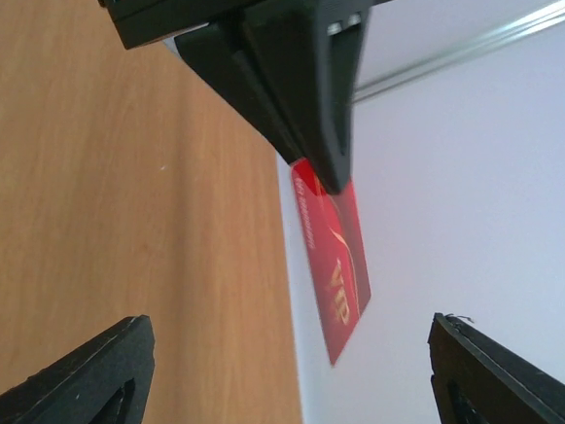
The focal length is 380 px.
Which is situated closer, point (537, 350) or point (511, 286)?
point (537, 350)

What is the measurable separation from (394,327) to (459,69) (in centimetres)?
46.9

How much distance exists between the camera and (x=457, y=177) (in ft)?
2.030

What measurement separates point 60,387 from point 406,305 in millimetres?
590

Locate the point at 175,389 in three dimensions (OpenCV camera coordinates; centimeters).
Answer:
(-10.7, 17.7, 38.5)

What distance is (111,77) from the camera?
42.4 cm

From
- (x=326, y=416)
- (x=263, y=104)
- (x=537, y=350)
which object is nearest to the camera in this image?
(x=263, y=104)

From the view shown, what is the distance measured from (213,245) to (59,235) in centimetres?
21.3

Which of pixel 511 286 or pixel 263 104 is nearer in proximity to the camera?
pixel 263 104

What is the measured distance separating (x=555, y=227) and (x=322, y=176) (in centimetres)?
53.1

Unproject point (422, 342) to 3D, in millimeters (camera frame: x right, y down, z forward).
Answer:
(207, 194, 566)

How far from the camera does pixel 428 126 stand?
675 mm

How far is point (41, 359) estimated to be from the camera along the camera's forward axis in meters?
0.282

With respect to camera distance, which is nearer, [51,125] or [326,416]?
[51,125]

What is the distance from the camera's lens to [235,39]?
11.2cm

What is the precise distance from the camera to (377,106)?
2.442 feet

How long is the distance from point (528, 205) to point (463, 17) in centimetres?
32.6

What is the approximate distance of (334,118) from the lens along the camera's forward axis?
141 mm

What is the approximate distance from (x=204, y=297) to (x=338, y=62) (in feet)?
1.236

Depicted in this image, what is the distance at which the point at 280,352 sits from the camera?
1.921ft

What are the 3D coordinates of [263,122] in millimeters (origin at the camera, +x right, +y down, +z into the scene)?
(-7, -31, 130)

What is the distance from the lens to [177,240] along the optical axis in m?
0.450

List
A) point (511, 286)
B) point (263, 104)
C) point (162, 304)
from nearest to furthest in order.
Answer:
point (263, 104)
point (162, 304)
point (511, 286)
